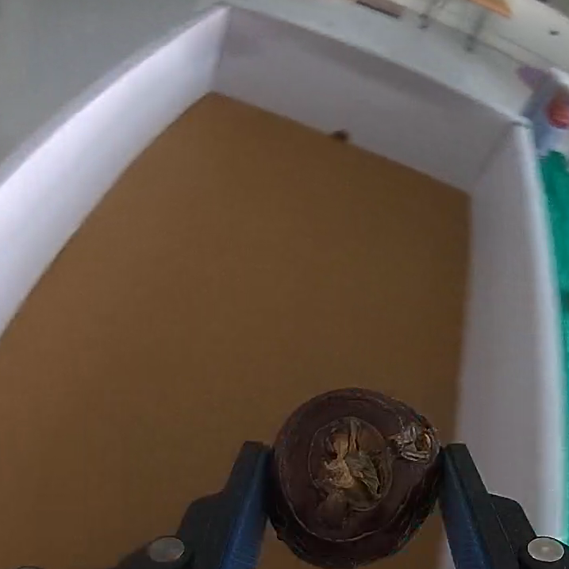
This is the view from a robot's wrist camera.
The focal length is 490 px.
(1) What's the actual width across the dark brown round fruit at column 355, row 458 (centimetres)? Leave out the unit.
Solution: 3.7
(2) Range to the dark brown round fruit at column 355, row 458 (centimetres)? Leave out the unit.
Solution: 10.6
